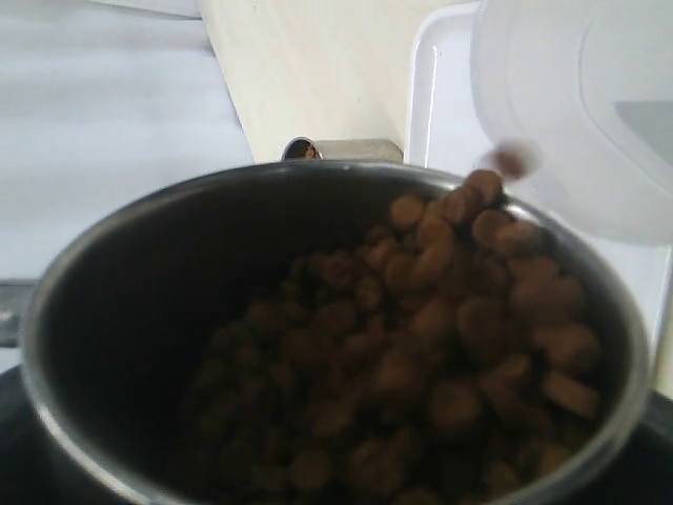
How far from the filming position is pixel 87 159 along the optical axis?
57.9 centimetres

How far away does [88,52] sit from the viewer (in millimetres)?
661

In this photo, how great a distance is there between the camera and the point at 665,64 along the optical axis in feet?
0.506

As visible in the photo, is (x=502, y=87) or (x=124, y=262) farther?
(x=502, y=87)

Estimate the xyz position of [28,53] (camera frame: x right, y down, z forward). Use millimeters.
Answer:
(-366, -210, 628)

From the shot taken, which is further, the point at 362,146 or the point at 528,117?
the point at 362,146

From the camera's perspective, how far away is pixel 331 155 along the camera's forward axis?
1.243ft

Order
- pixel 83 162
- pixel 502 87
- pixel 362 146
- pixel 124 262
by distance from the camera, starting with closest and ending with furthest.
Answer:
pixel 124 262 → pixel 502 87 → pixel 362 146 → pixel 83 162

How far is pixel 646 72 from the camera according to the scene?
154 mm

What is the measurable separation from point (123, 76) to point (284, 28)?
0.785 feet

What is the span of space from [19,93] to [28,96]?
0.010 m

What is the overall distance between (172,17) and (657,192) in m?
0.749

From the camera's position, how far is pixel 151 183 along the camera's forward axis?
593mm

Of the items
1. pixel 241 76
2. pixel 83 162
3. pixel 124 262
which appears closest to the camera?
pixel 124 262

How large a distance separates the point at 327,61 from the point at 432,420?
1.505ft

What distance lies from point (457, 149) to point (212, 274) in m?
0.280

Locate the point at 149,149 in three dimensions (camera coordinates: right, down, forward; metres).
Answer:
(-0.218, -0.093, 0.615)

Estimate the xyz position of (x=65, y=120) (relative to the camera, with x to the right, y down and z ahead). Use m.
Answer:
(-0.306, -0.123, 0.596)

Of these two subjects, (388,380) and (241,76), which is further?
(241,76)

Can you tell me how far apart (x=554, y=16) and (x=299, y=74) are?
42.4 centimetres

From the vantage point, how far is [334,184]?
4.79 inches

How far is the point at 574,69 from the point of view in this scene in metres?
0.146

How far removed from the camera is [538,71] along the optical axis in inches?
5.50
